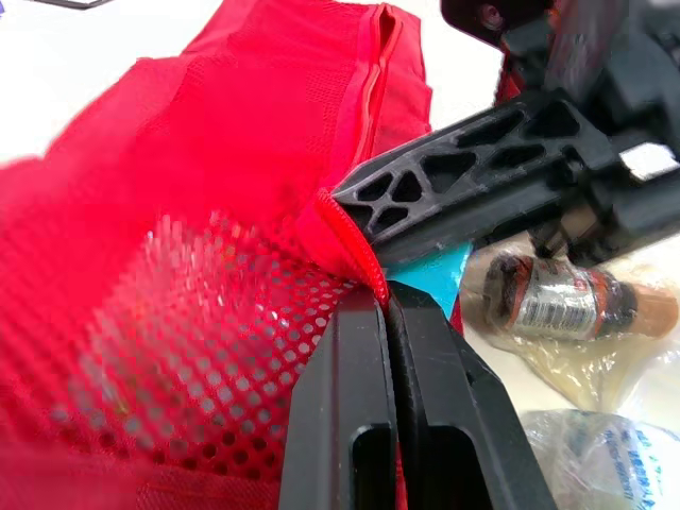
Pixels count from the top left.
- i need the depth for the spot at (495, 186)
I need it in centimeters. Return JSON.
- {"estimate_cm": 9.1}
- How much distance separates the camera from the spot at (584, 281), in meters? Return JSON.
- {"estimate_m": 0.146}
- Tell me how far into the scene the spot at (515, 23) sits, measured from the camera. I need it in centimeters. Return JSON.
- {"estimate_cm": 12.7}
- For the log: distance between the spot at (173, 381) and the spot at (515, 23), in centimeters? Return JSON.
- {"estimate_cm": 14.0}
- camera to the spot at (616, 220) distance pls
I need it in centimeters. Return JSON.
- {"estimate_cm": 8.4}
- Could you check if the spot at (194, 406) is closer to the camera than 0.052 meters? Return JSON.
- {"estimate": false}
